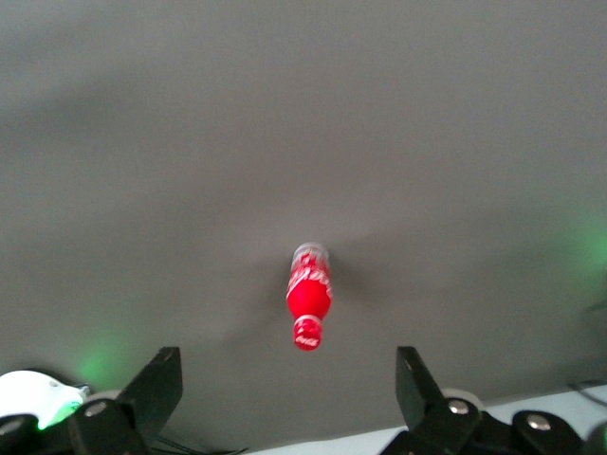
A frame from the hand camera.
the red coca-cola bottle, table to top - 19.8 cm.
